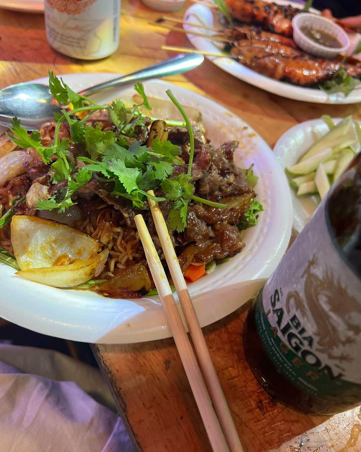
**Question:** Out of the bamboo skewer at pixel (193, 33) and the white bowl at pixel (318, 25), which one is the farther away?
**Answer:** the white bowl

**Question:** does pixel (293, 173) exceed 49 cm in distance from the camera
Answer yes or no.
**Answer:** no

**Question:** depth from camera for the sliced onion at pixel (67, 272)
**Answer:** 26.9 cm

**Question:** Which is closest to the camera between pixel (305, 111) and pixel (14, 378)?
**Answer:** pixel (14, 378)

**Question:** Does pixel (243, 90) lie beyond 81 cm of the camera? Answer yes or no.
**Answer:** no

